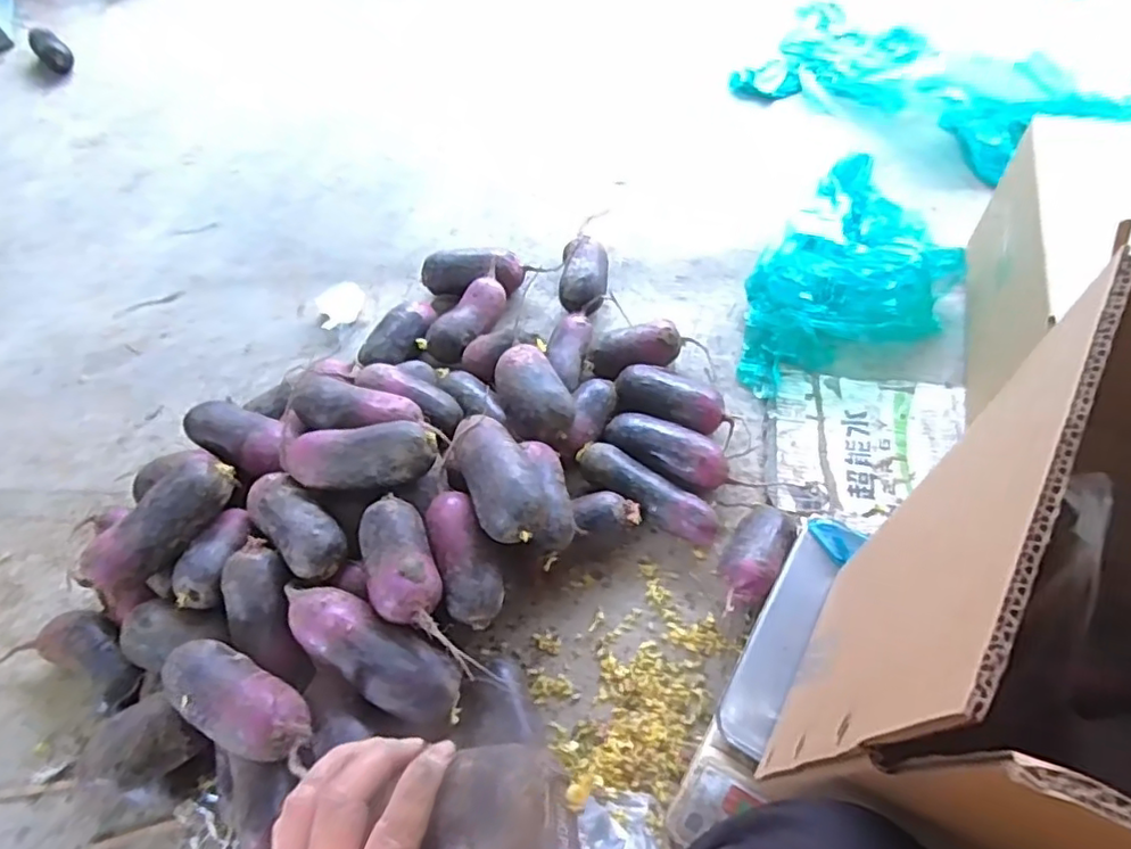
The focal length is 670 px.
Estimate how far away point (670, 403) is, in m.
0.767
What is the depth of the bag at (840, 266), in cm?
87.1
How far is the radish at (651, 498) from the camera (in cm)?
74.8
